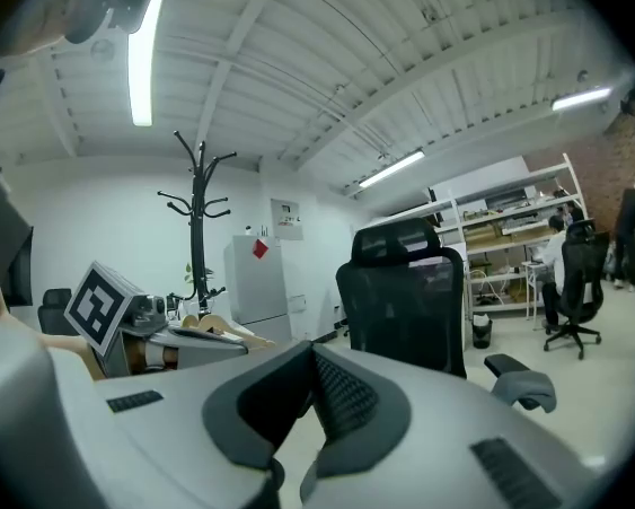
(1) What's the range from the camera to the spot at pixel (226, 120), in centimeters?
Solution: I'd estimate 150 centimetres.
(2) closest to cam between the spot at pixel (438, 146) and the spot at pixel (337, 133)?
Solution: The spot at pixel (337, 133) is nearer the lens.
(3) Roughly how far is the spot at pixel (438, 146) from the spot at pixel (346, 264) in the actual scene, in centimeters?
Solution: Straight line: 299 centimetres.
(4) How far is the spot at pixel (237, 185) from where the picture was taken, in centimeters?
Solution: Roughly 206 centimetres.
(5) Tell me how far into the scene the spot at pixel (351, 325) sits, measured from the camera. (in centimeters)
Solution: 65 centimetres, roughly.
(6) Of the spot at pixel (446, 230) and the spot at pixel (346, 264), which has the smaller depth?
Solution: The spot at pixel (346, 264) is closer to the camera.
